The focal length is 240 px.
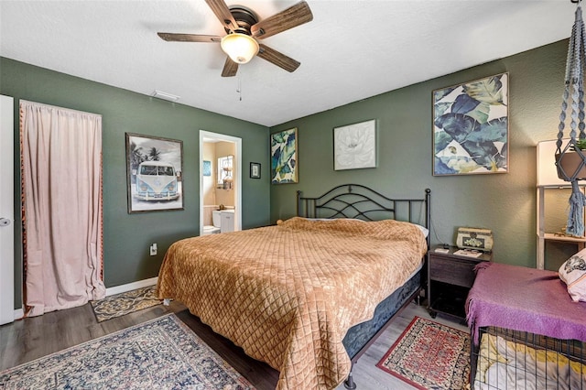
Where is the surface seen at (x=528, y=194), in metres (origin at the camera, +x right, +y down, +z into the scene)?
(2.25, 0.00, 2.26)

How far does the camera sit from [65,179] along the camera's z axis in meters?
2.62

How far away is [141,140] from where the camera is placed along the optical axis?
3.21m

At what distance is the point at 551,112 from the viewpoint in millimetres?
2150

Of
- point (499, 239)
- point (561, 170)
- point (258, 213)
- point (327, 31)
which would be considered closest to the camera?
point (561, 170)

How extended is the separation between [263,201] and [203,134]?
1701mm

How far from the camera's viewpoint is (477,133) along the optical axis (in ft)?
8.27

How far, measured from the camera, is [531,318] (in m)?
1.24

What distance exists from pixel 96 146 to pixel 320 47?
2.79 metres

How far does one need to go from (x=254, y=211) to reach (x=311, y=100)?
230 cm

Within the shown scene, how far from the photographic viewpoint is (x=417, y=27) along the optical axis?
195cm

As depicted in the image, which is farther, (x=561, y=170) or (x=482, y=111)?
(x=482, y=111)

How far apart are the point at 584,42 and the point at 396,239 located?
1.92m

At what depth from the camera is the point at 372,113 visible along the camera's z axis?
133 inches

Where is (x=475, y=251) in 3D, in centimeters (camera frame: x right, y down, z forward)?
(184, 57, 239)

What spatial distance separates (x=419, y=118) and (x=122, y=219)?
4.00m

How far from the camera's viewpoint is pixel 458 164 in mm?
2639

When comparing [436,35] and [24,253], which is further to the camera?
[24,253]

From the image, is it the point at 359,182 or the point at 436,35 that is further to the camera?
the point at 359,182

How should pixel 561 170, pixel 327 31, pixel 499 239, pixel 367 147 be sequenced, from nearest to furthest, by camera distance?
pixel 561 170 < pixel 327 31 < pixel 499 239 < pixel 367 147

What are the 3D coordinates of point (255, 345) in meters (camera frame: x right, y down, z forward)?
(-0.23, 0.95, 1.50)

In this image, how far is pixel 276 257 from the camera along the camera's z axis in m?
1.93

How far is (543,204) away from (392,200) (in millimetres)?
1419
